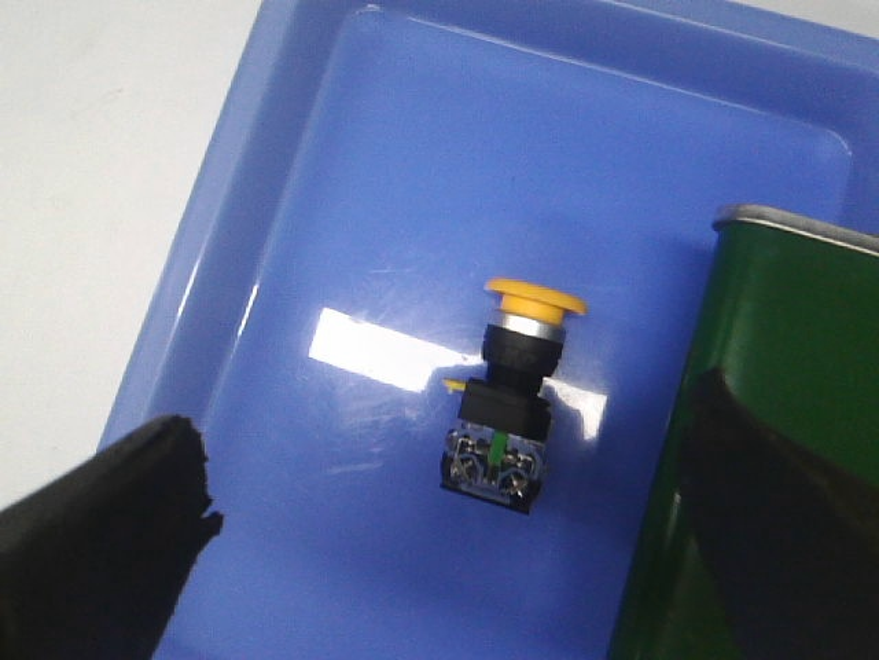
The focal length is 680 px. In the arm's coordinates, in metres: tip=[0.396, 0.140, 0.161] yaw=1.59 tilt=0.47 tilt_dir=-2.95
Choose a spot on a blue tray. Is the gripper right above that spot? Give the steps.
Blue tray: at (409, 151)
Spot straight below the gripper: (459, 434)
Gap right in the image ≈ -0.024 m
Gap up in the image ≈ 0.112 m
Image right, in the arm's axes = (cos(yaw), sin(yaw)) = (cos(1.59), sin(1.59)) = (-0.019, 1.000)
Image up, in the arm's axes = (-sin(yaw), cos(yaw)) = (-1.000, -0.019)
Move = gap right × image right + gap up × image up = -0.024 × (-0.019, 1.000) + 0.112 × (-1.000, -0.019) = (-0.112, -0.026) m
Target = tip + move = (0.396, 0.140) + (-0.112, -0.026) = (0.284, 0.114) m
Distance to move = √((-0.112)² + (-0.026)²) = 0.115 m
Lined up (within 0.02 m)? 0.115 ≥ 0.02, so no
